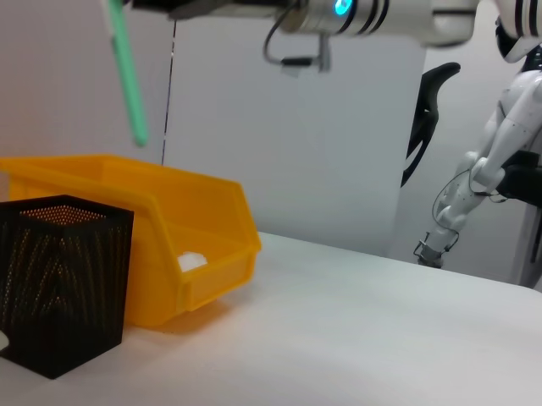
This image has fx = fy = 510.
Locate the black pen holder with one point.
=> [60, 291]
